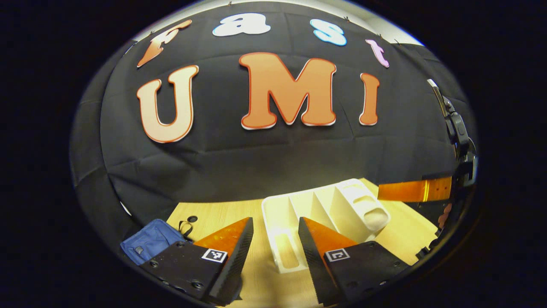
shallower of the spot at pixel (x=179, y=205) and the spot at pixel (x=283, y=245): spot at pixel (x=283, y=245)
farther target (the spot at pixel (x=259, y=81), the spot at pixel (x=282, y=163)): spot at pixel (x=282, y=163)
lens-to-spot at pixel (x=234, y=139) distance (m): 0.47
the spot at pixel (x=358, y=194) camera distance (m): 0.35
